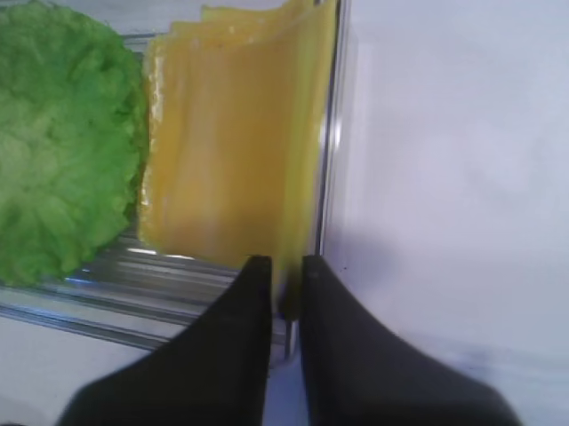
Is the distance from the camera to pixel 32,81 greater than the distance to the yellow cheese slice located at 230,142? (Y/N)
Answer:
Y
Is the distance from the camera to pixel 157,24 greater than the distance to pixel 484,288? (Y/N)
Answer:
Y
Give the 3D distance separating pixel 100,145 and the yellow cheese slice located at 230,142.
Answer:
6.4 centimetres
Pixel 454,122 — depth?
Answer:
17.5 centimetres
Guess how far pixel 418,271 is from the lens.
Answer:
18.0 centimetres
